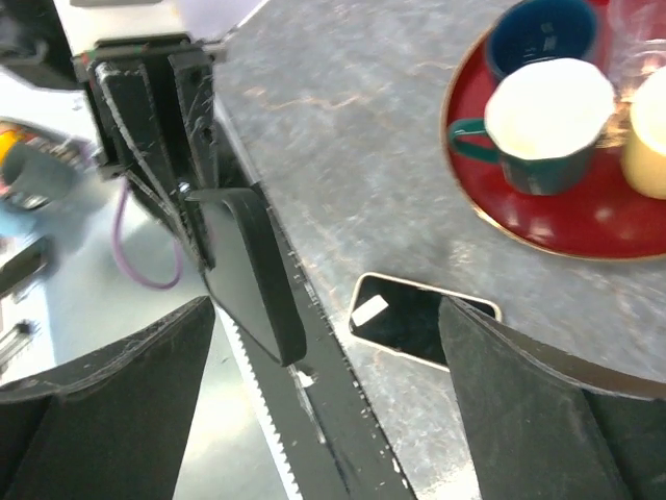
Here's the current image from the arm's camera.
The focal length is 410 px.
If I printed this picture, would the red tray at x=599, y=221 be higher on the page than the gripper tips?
Yes.
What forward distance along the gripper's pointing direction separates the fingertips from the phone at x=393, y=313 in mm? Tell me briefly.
145 mm or so.
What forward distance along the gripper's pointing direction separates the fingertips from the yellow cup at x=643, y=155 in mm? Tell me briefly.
161 mm or so.
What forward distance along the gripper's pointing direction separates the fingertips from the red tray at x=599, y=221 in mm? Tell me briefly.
177 mm or so.
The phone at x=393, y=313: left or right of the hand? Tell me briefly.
Right, I think.
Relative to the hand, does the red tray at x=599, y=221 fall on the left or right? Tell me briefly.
Should be right.
